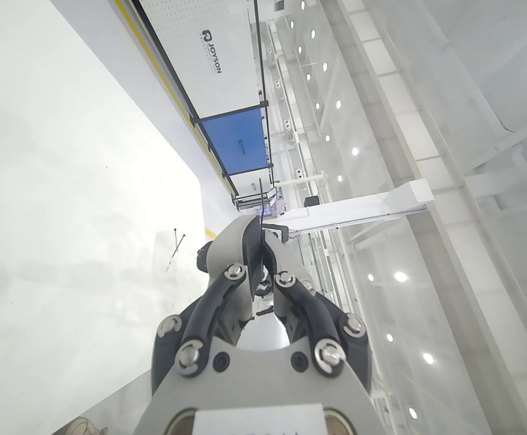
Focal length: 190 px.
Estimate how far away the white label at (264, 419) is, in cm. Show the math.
Real size ≈ 3.5 cm
Opposite edges: (194, 419), (324, 419)
Size in the image = 324 - 194 = 130 px
Distance from the camera = focal length * real size / size in the image = 190 * 3.5 / 130 = 5.1 cm
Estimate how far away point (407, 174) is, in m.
2.929
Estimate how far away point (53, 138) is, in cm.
25.0
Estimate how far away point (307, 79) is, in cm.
538.2
